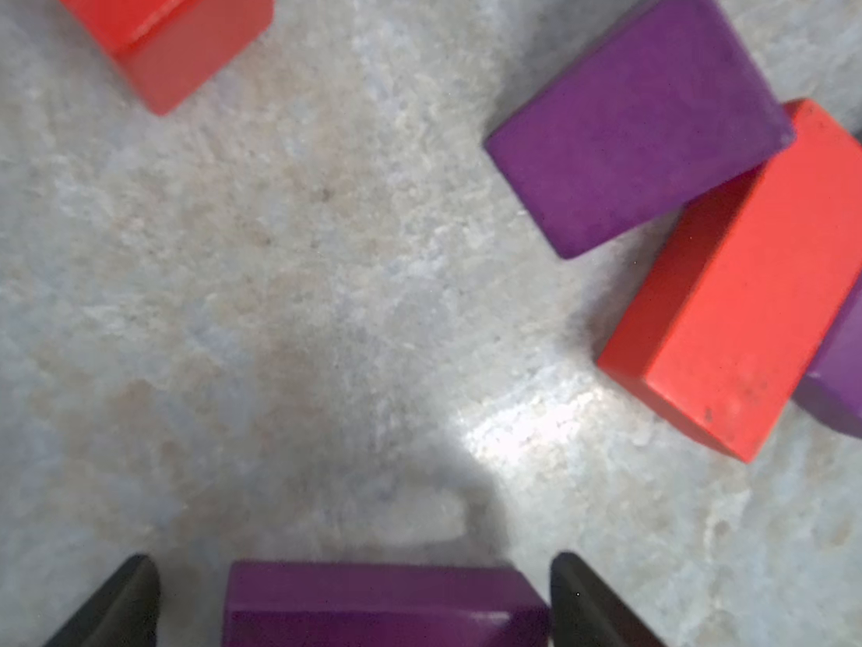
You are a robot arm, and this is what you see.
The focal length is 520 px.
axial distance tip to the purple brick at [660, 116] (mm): 26
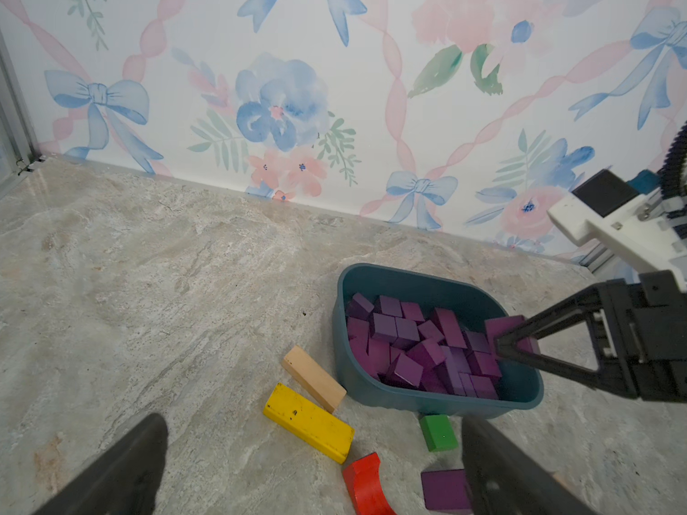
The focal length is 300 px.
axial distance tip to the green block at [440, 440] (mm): 140
